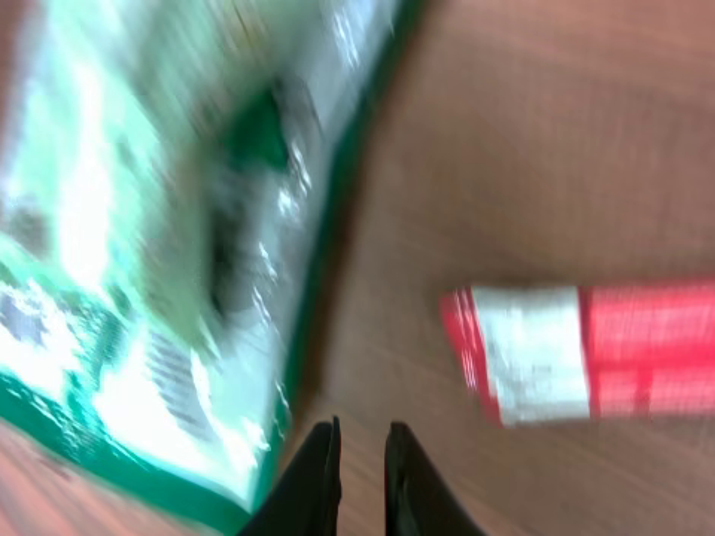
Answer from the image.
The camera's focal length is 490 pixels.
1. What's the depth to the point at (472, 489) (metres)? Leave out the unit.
0.139
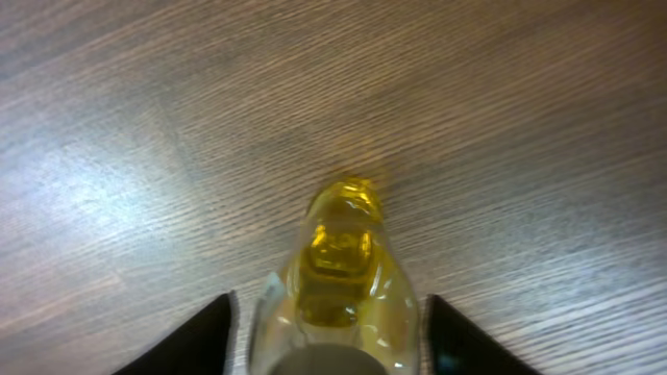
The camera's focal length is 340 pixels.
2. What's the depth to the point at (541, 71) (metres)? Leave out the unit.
0.190
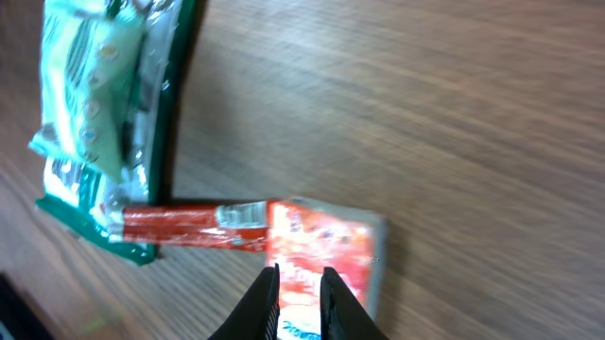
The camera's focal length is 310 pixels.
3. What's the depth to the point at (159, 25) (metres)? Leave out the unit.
0.199
